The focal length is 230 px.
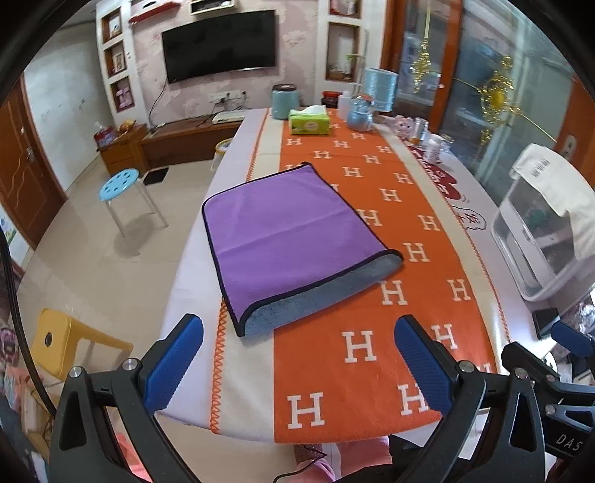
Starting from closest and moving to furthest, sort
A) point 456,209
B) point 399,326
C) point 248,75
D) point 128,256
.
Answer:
point 399,326, point 456,209, point 128,256, point 248,75

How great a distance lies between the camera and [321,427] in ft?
0.74

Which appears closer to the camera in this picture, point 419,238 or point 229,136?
point 419,238

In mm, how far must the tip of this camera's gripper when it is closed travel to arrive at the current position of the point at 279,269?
241

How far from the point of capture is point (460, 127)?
69.5 cm

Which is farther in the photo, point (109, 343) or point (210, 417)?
point (109, 343)

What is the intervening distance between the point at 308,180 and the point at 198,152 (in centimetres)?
194.3

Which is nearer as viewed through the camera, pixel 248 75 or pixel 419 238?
pixel 419 238

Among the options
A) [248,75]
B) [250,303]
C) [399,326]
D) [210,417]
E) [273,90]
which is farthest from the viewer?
[248,75]

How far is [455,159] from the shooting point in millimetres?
716

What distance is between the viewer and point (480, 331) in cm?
29.2

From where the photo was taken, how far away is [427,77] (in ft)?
2.76

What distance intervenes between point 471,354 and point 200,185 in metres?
2.03

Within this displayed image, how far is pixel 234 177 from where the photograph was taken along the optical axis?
54.8 centimetres

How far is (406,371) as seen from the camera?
0.27 metres

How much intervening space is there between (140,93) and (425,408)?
296.0 centimetres

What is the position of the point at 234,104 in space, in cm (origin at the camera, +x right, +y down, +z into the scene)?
(-62.6, -150.2, 193.5)

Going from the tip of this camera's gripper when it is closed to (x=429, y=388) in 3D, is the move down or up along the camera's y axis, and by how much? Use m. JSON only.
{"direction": "down", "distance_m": 0.020}

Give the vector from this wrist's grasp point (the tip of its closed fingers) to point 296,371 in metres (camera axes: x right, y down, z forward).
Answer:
(0.001, 0.125, 0.144)

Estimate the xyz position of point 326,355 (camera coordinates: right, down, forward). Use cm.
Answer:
(4.2, 14.3, 28.8)

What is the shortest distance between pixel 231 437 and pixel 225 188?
1.654ft

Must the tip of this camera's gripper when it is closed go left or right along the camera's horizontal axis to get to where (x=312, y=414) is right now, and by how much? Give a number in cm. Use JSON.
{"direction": "right", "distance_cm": 2.1}

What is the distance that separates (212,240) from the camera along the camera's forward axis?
1.339ft

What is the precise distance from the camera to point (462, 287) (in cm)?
35.2

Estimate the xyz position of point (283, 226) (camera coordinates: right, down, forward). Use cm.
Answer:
(-2.4, -4.6, 43.1)

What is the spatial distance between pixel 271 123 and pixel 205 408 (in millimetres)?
898

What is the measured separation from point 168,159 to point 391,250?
7.911 feet
